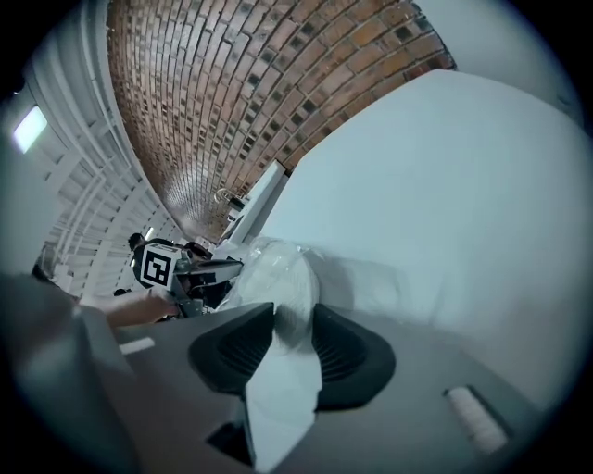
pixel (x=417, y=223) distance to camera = 9 cm
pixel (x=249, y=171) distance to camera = 86 cm
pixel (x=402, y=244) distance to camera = 9 cm
